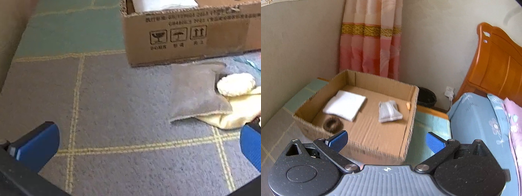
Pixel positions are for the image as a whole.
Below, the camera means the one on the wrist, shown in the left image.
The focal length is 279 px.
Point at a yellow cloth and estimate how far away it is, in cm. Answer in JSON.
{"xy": [246, 107], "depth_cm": 26.6}
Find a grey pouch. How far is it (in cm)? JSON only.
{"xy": [197, 96], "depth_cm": 28.5}
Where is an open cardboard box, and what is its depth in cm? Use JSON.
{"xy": [212, 34], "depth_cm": 33.5}
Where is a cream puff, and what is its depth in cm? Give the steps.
Location: (234, 85)
Edges: (216, 88), (256, 81)
Size in pixels = √((256 - 216)² + (88 - 81)²) = 41 px
Actual size ≈ 4.3 cm
Distance = focal length × actual size / size in pixels = 279 × 4.3 / 41 = 29.3 cm
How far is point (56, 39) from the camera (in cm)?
40.9
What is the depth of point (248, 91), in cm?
27.4
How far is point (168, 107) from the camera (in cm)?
30.3
